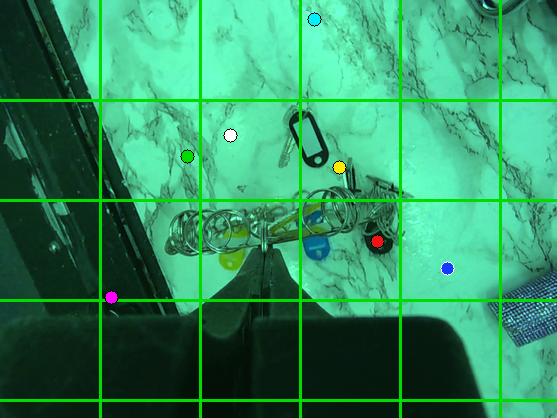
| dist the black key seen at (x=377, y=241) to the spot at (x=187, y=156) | 0.184 meters |
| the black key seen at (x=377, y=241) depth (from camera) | 0.287 meters |
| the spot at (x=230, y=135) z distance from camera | 0.298 meters |
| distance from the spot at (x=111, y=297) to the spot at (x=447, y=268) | 0.324 meters |
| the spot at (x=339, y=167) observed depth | 0.285 meters |
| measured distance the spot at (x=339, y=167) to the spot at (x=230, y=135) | 0.098 meters |
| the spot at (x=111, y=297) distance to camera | 0.352 meters |
